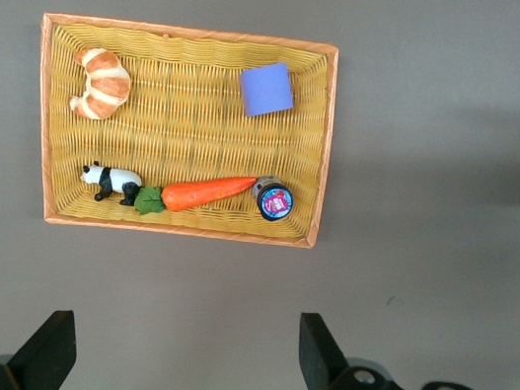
From one end to the other, the basket is roughly 40 centimetres.
The basket is roughly 28 centimetres across.
The basket sits 58 centimetres from the camera.
